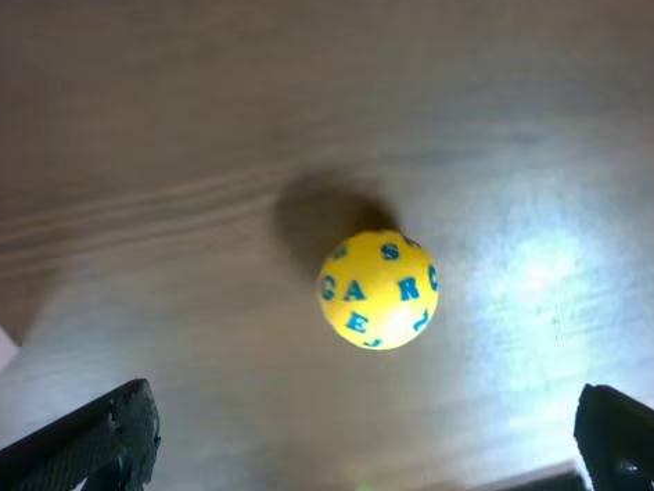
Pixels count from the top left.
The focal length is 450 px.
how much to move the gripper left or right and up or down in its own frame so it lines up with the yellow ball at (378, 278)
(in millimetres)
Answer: 2 millimetres right and 39 millimetres down.
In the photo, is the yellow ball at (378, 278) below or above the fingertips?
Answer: Above.
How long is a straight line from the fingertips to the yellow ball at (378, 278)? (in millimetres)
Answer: Approximately 129 millimetres.
